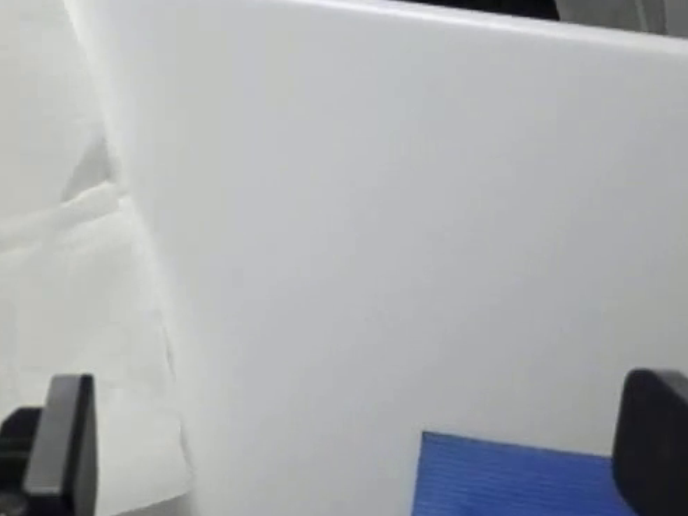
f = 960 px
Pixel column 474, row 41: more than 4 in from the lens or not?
Yes.
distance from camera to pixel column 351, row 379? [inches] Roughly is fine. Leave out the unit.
10
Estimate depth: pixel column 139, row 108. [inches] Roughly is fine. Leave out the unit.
10
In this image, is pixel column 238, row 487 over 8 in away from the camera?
Yes.
